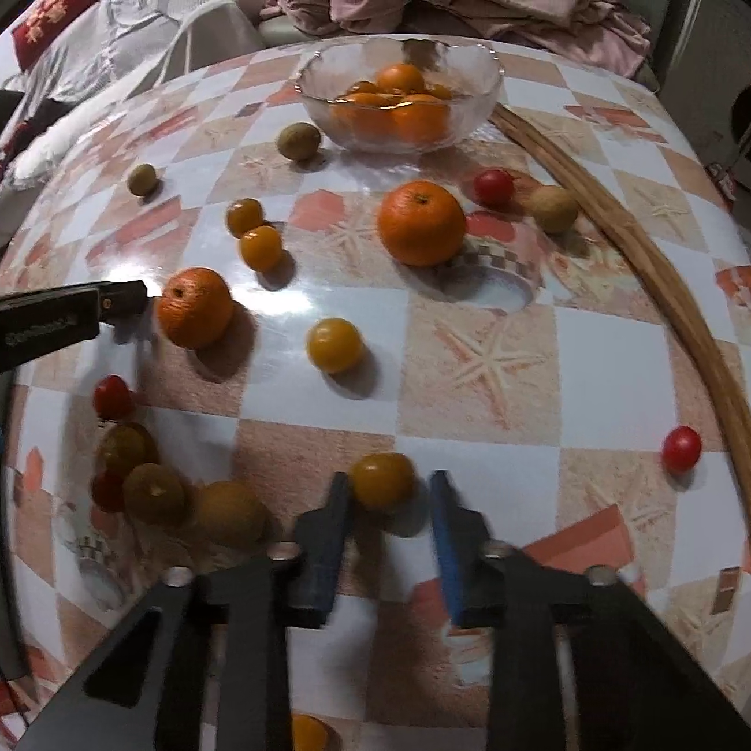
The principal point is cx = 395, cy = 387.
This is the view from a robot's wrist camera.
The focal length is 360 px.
[request] camera frame is x right, y down, z forward. where is the long wooden strip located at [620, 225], in metres?
[reply] (0.123, -0.089, 0.143)
